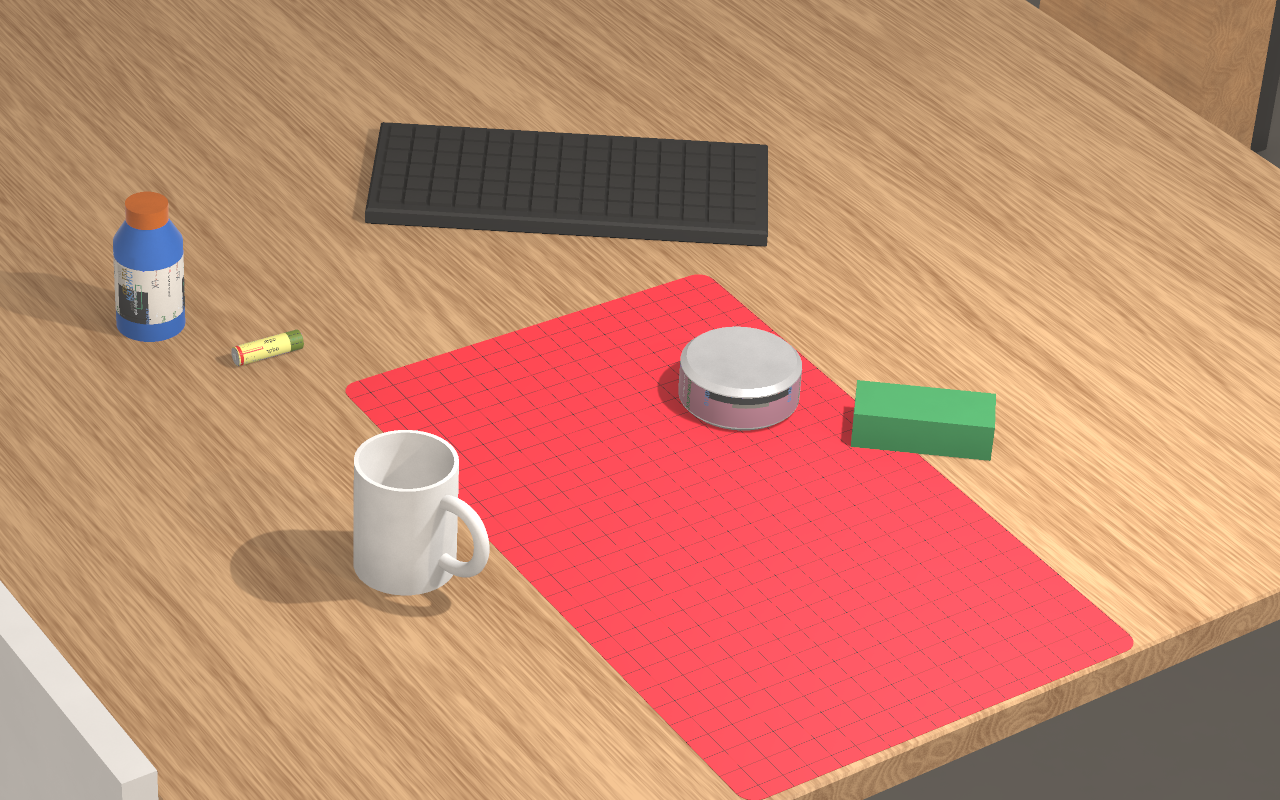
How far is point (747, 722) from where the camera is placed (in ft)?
7.033

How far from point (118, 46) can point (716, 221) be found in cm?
53.9

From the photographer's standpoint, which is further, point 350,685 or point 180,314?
point 180,314

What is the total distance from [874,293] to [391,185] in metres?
0.373

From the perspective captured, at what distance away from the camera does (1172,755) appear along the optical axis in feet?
11.721

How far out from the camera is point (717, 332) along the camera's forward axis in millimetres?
2434

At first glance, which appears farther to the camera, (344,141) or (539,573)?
(344,141)

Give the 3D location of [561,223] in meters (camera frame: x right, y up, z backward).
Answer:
(-0.059, 0.132, -2.587)

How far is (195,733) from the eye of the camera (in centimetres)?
211.0

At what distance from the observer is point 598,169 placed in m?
2.642

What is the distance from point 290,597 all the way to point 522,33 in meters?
0.765

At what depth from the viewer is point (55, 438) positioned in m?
2.351

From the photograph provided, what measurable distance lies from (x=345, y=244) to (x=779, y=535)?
45.8cm

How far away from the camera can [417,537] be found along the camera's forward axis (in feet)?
7.235

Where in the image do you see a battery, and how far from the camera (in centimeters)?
(267, 347), 243.3 centimeters

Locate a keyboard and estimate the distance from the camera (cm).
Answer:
(569,184), 262.3 cm

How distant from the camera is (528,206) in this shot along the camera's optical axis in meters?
2.599

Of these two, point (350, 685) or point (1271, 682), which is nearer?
point (350, 685)

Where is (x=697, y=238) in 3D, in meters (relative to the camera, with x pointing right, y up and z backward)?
(0.043, 0.121, -2.591)
